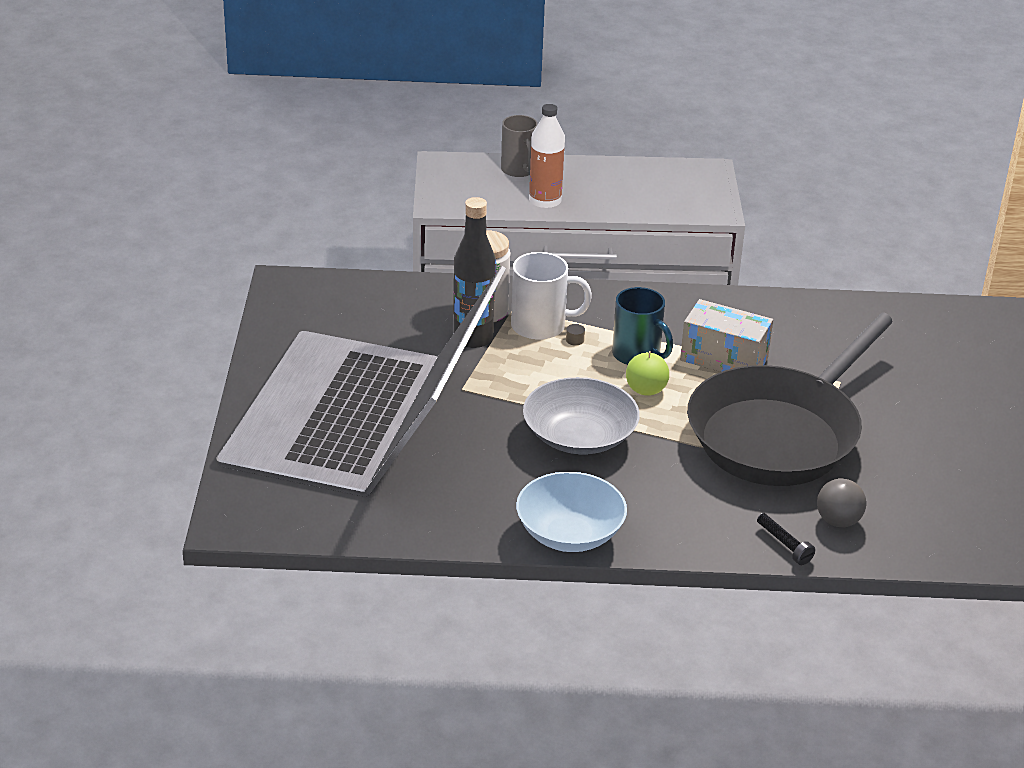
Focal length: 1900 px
Is the gap between the camera and the laptop seen at 343,408 smaller than 1.1 m? Answer yes or no.
No.
Is the gap between the camera and the bowl seen at 581,414 smaller than 2 m? Answer yes or no.
No.
Is the gap between the camera and the box seen at 725,337 smaller than 4 m? Answer yes or no.
Yes.
Is the gap between the camera and the bolt seen at 788,540 smaller than 3.3 m? Answer yes or no.
Yes.
